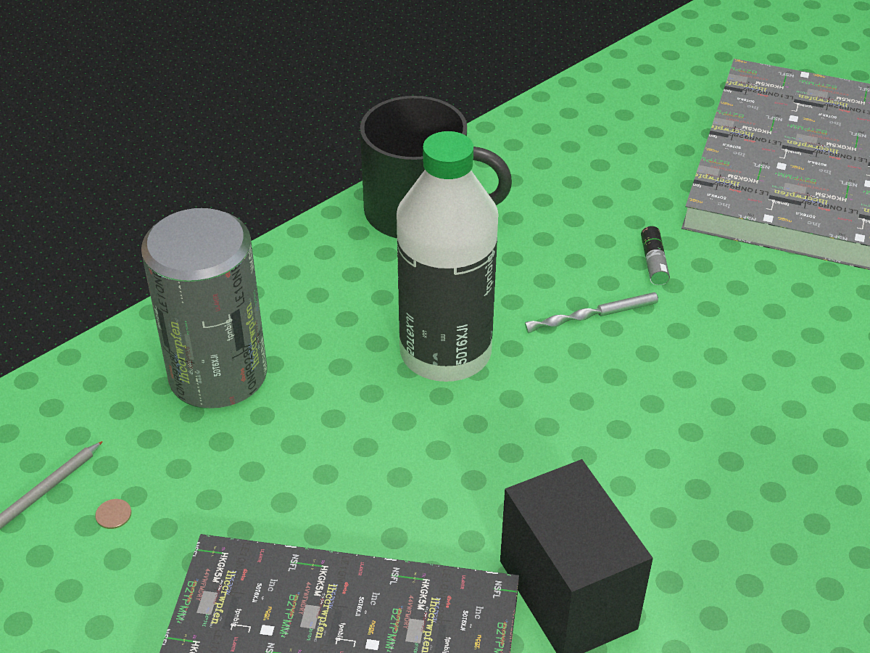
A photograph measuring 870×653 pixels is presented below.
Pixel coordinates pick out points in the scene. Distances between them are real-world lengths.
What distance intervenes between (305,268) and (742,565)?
379mm

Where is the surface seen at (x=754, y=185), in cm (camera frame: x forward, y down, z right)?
(98.0, -10.7, 24.2)

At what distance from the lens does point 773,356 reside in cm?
88.3

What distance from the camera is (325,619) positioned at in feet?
2.32

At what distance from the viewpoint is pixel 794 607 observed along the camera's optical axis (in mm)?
741

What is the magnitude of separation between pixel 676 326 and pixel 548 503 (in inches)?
9.60

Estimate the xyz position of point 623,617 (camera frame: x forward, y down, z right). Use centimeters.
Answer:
(71.3, 16.1, 10.4)

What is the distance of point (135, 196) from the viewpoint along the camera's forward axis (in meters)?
2.30

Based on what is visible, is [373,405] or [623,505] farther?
[373,405]

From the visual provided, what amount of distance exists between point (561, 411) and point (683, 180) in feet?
0.88

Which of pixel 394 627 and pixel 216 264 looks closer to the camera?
pixel 394 627

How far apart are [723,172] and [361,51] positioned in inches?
68.60

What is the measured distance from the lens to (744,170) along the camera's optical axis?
99.3 cm

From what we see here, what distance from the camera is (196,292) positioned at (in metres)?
0.77

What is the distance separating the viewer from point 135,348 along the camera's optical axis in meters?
0.89

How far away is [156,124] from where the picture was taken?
2.45 meters

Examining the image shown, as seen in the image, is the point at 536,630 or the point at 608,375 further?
the point at 608,375
